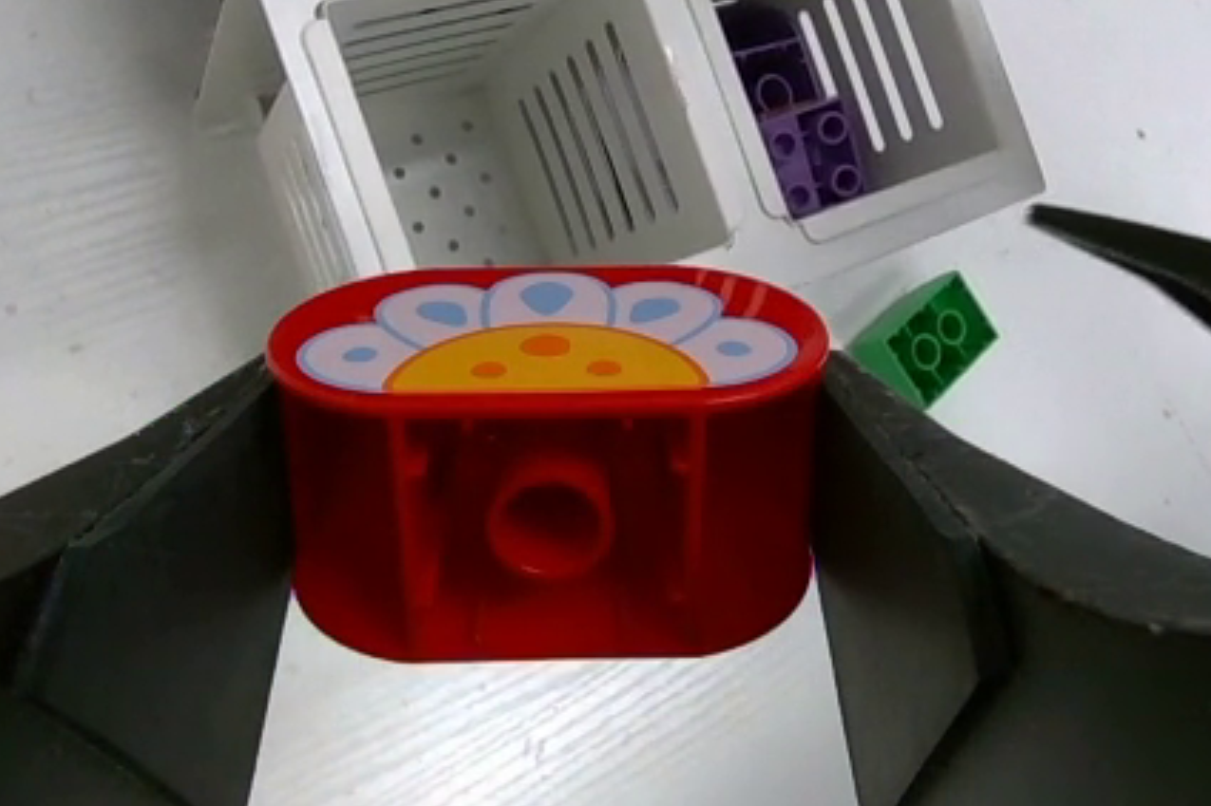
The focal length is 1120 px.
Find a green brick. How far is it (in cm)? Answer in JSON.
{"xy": [933, 334], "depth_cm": 42.0}
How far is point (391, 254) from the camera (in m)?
0.225
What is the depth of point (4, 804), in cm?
7.2
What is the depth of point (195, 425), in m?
0.113
